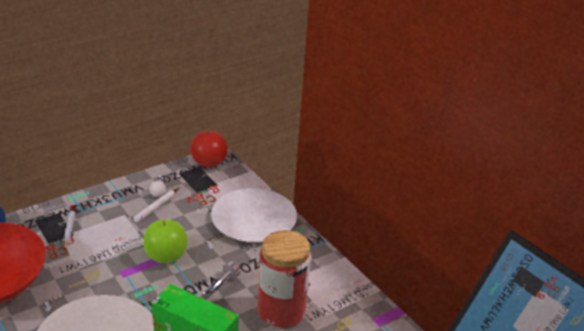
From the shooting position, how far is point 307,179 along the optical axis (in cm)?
163.3

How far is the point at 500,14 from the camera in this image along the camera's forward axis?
41.99 inches

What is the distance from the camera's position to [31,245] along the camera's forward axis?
3.718ft

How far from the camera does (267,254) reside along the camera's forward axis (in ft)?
3.276

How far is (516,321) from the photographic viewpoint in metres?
0.957

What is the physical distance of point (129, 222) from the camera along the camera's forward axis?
124.9cm

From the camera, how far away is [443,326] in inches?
54.15
